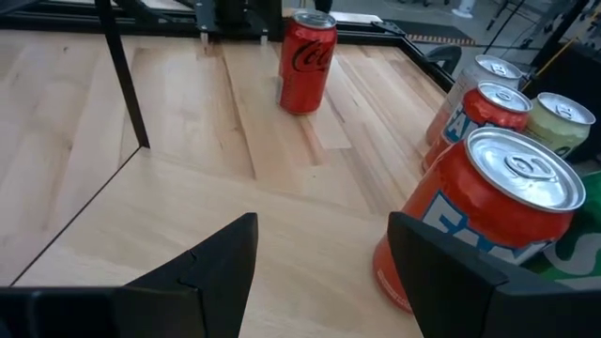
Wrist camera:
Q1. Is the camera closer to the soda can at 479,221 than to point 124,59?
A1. Yes.

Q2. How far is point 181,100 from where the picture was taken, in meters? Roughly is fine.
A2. Roughly 0.41 m.

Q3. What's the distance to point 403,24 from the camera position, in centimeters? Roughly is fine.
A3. Roughly 332 cm.

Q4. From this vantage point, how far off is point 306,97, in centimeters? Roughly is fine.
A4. Roughly 40 cm.

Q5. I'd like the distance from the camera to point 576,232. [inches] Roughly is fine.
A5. Roughly 6 in.

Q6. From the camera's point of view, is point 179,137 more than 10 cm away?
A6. Yes.

